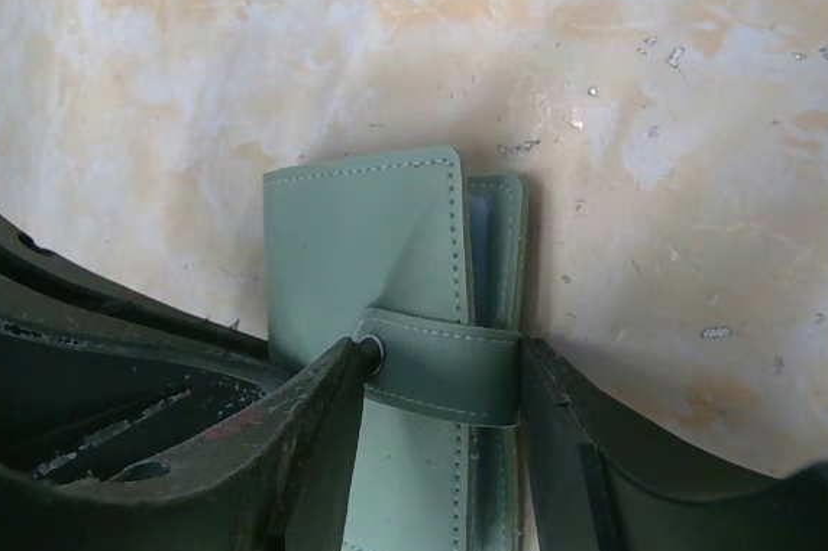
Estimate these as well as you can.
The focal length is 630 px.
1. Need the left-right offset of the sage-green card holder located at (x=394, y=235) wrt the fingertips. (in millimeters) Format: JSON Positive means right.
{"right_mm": -12}
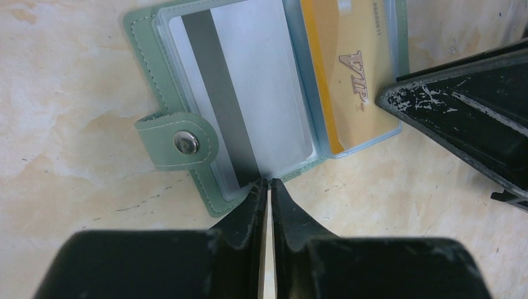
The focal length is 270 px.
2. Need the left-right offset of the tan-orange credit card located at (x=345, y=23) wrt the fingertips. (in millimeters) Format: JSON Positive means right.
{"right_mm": 41}
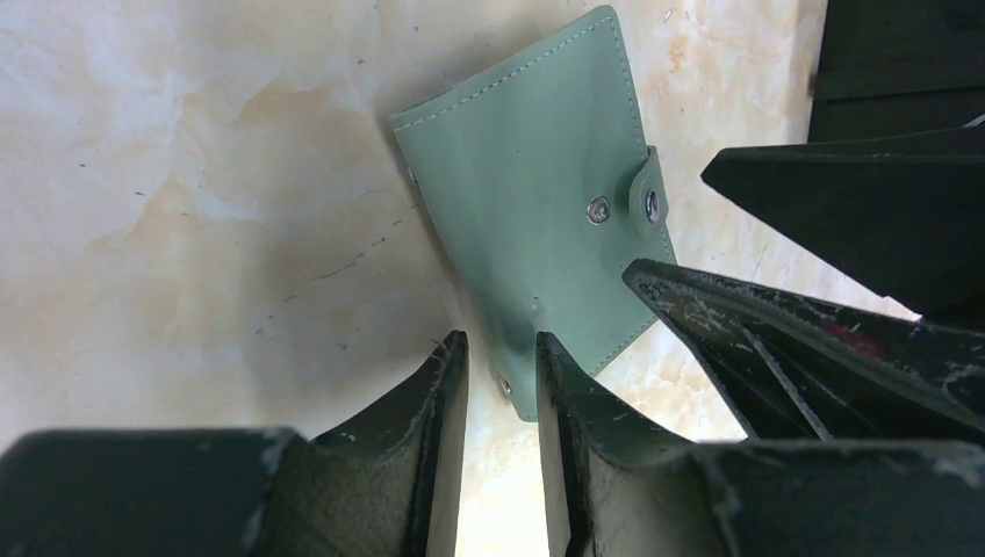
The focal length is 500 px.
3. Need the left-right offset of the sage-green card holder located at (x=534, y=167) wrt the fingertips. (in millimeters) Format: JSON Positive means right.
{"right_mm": 9}
